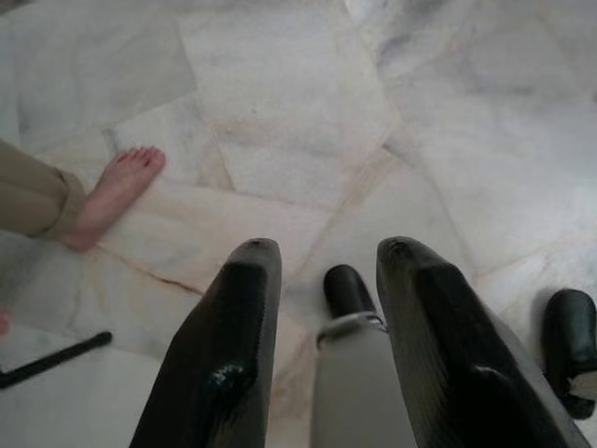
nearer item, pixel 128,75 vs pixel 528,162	pixel 528,162
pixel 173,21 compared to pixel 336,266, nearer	pixel 336,266
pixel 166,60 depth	79.2cm
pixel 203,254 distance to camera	70.2cm
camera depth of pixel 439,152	67.7cm
